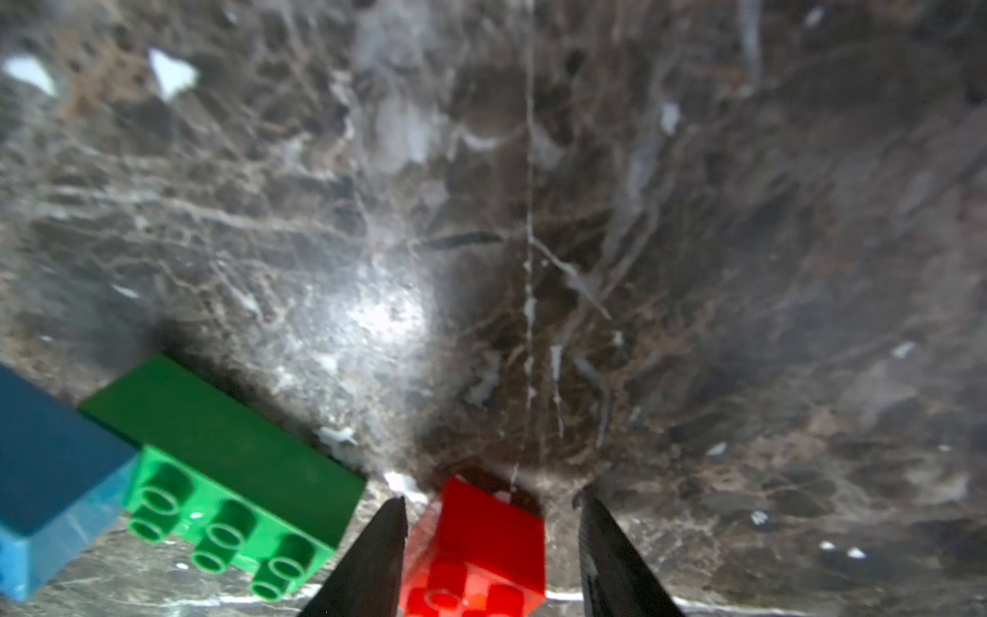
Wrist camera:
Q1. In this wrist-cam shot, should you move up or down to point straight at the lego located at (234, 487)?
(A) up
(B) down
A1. A

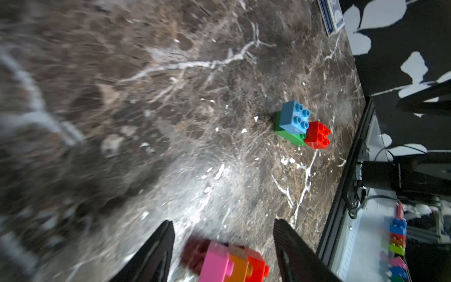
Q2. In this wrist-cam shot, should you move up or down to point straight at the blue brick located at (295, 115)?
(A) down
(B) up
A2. B

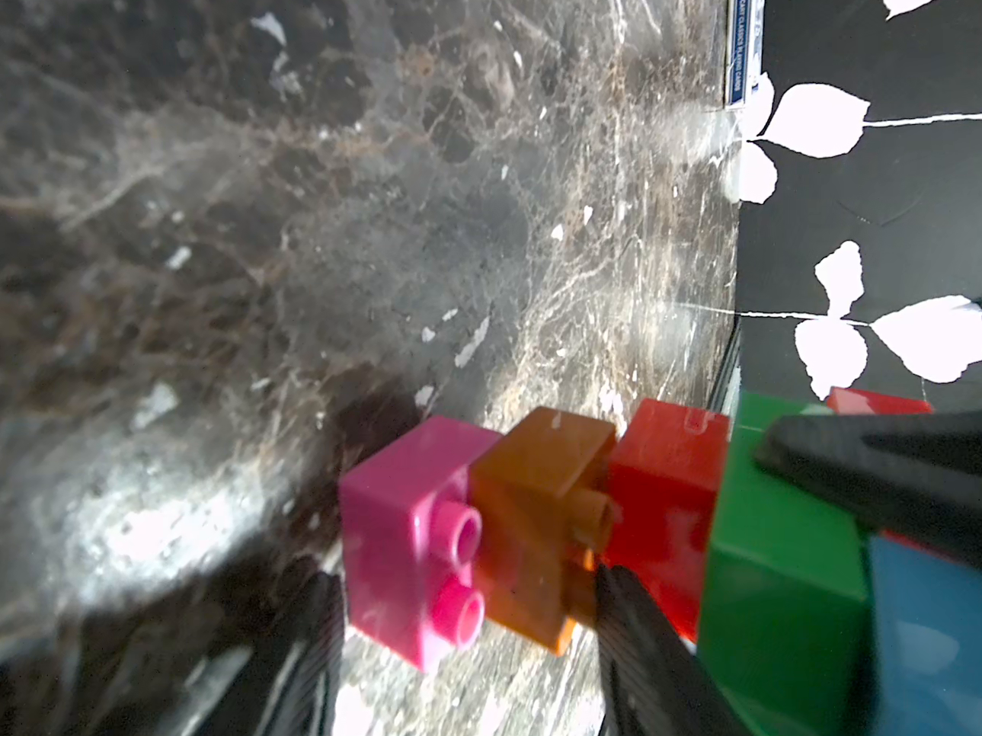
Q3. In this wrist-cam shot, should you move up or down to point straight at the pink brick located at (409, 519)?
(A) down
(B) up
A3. B

